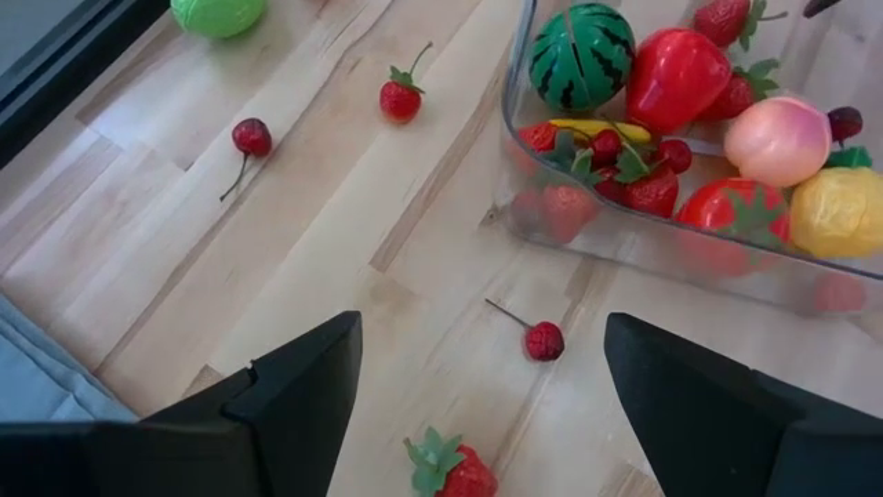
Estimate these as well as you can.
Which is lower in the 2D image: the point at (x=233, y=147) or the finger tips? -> the finger tips
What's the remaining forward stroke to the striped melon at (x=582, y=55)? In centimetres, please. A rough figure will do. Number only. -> 18
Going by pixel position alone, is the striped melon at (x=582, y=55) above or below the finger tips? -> above
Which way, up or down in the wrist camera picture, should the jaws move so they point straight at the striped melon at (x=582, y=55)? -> up
